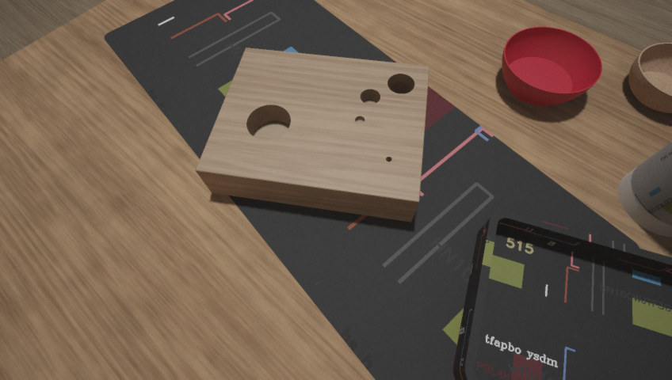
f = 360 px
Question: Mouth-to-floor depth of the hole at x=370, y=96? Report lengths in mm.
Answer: about 12mm

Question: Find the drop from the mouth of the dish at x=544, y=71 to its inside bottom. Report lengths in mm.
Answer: about 26mm

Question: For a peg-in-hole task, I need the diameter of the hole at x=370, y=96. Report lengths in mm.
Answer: about 16mm

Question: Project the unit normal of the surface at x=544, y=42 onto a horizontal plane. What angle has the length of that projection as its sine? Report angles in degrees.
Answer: about 68 degrees

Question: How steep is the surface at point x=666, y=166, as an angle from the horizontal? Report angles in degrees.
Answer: about 90 degrees

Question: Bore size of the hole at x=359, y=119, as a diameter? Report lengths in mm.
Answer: about 8mm

